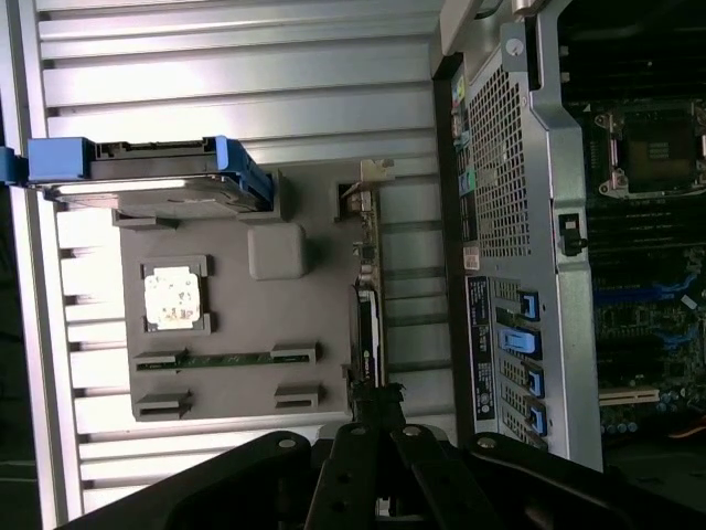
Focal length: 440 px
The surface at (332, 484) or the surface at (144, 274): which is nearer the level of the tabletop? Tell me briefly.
Of the surface at (332, 484) and the surface at (144, 274), the surface at (144, 274) is lower.
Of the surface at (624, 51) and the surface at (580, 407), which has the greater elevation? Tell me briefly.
Of the surface at (624, 51) and the surface at (580, 407), the surface at (580, 407) is higher.
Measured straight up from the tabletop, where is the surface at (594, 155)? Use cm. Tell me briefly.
Relative to the tabletop, the height of the surface at (594, 155) is 1.7 centimeters.
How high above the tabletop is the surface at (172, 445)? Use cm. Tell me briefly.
Relative to the tabletop, the height of the surface at (172, 445) is 0.0 centimeters.
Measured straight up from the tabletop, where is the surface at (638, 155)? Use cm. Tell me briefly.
The surface at (638, 155) is 1.8 centimeters above the tabletop.
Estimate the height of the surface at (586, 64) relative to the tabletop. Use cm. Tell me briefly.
The surface at (586, 64) is 1.8 centimeters above the tabletop.
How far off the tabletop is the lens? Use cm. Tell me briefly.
The camera is 36.8 centimeters above the tabletop.
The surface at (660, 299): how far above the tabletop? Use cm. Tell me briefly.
Relative to the tabletop, the height of the surface at (660, 299) is 1.6 centimeters.
